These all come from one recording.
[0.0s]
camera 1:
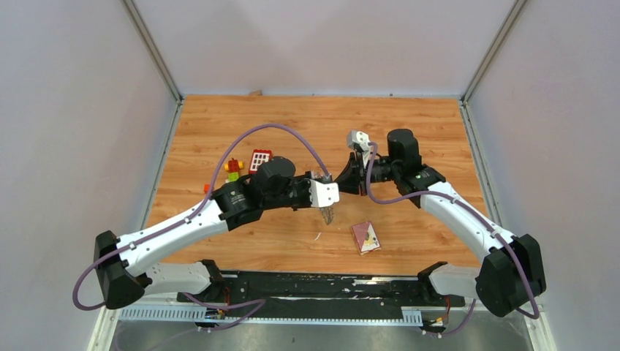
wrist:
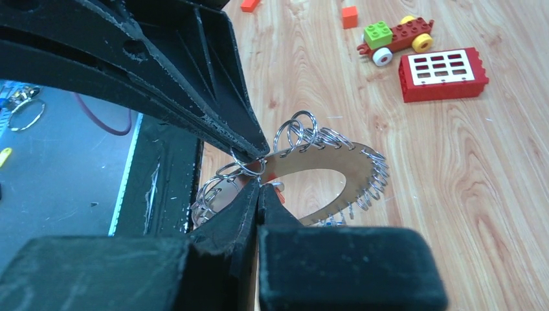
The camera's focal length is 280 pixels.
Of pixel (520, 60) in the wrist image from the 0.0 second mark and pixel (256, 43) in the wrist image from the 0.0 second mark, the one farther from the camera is pixel (256, 43) in the wrist image from the 0.0 second mark.
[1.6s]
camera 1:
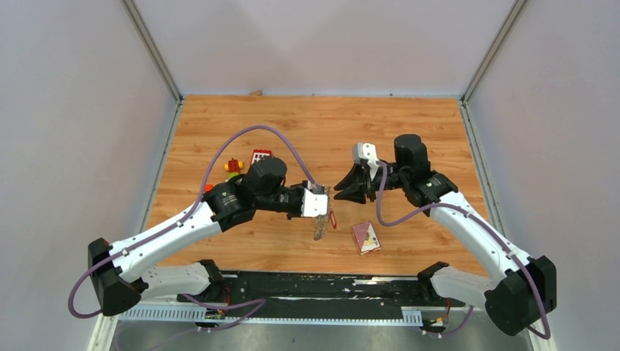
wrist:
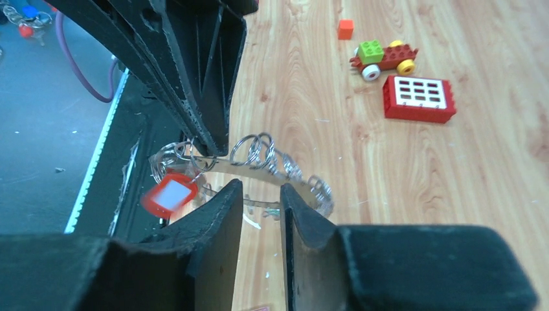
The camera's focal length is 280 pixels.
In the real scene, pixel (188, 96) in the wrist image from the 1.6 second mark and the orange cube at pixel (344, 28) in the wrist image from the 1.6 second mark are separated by 47cm, point to point.
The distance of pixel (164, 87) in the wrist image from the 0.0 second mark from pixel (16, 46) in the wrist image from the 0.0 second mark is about 5cm.
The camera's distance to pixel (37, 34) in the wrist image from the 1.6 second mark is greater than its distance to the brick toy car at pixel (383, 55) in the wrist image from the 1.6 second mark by 9cm.
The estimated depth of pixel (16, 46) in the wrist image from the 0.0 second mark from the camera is 9cm.
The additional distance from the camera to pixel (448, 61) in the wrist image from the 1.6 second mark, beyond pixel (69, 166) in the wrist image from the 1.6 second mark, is 9cm.
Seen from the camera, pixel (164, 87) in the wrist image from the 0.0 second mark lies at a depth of 11cm.
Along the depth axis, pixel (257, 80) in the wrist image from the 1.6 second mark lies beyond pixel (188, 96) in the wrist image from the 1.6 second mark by 36cm.
